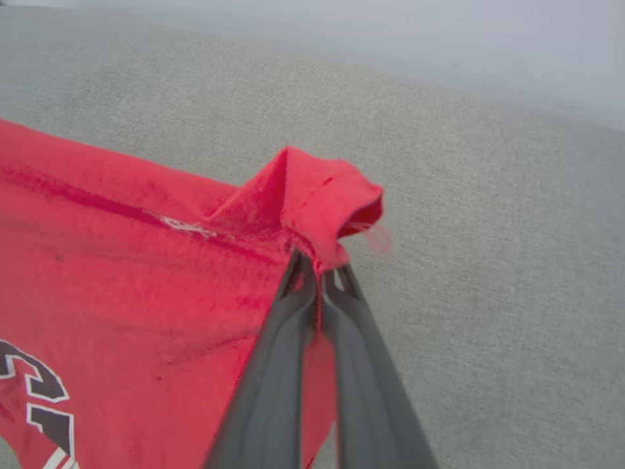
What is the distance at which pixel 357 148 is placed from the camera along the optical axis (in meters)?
0.299

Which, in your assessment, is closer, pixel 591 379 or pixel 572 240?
pixel 591 379

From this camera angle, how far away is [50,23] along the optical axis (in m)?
0.431

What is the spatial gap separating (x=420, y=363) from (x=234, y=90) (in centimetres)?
31.4

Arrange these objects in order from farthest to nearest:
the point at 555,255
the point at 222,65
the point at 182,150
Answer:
the point at 222,65 → the point at 182,150 → the point at 555,255

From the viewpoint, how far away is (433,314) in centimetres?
23.5

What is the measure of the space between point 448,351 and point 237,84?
1.073 feet

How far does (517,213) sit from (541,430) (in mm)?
163

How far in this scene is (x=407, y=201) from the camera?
27.3 centimetres

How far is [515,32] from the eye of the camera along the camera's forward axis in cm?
41.2

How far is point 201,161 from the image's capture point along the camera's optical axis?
0.298 metres

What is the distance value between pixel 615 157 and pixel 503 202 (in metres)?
0.143

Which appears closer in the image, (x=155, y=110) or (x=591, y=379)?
(x=591, y=379)

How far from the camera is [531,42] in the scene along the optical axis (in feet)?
1.366

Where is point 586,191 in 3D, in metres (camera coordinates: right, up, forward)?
(0.247, 0.039, 0.279)

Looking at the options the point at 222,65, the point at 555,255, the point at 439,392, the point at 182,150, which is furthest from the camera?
the point at 222,65

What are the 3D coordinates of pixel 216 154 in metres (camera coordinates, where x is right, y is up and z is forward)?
(-0.090, 0.076, 0.300)

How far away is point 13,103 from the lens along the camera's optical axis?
348 mm

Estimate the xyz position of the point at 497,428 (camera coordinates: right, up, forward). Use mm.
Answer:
(123, -129, 207)

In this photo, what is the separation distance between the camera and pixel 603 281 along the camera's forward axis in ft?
0.800

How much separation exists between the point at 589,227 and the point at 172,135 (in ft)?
1.272

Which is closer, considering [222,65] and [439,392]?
[439,392]

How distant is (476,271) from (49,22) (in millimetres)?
627
